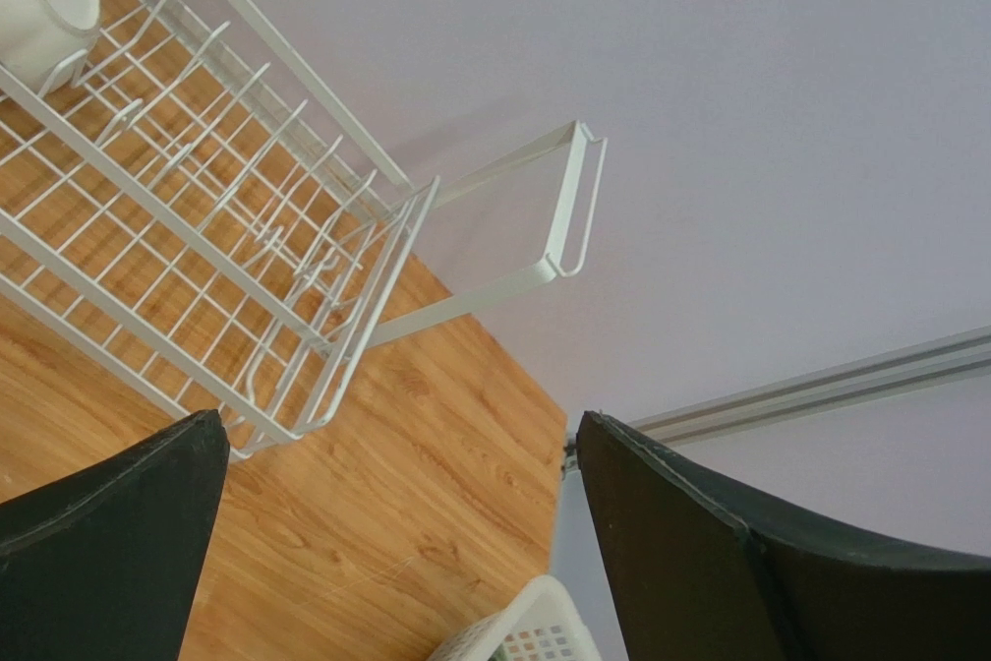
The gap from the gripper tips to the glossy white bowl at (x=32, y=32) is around 33.3 cm.
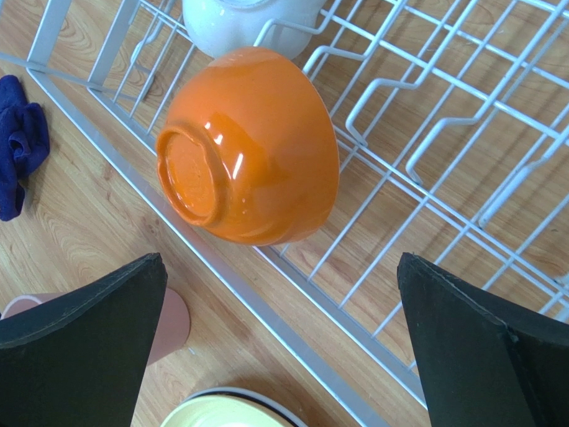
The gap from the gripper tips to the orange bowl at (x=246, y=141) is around 6.7 cm.
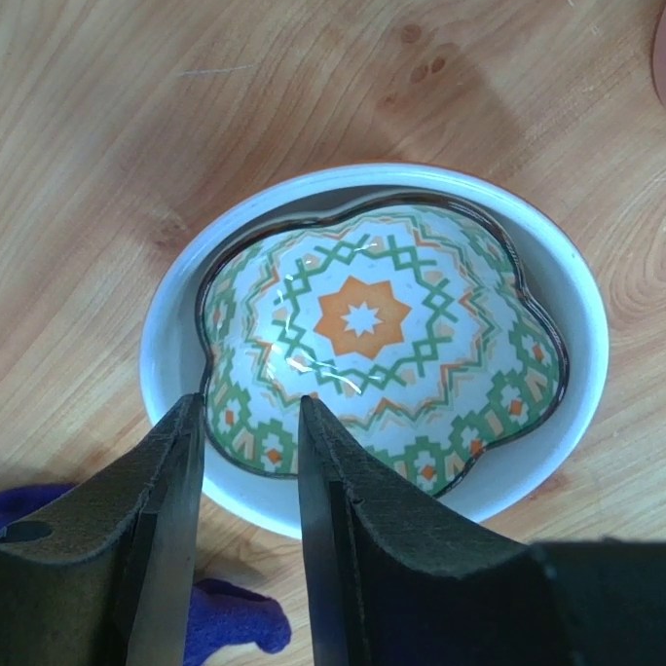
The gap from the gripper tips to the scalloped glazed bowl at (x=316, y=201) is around 5.1 cm.
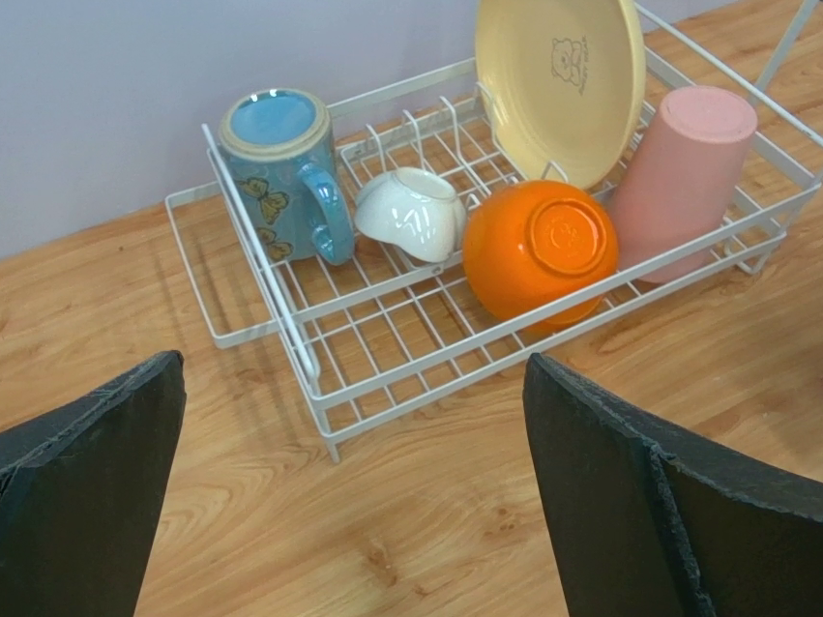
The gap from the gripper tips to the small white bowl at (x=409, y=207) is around 33.8 cm.
